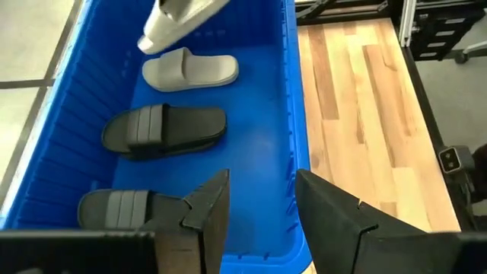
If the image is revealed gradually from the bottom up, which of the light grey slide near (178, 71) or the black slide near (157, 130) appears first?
the black slide
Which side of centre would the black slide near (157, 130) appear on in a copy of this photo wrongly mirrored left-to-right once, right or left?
right
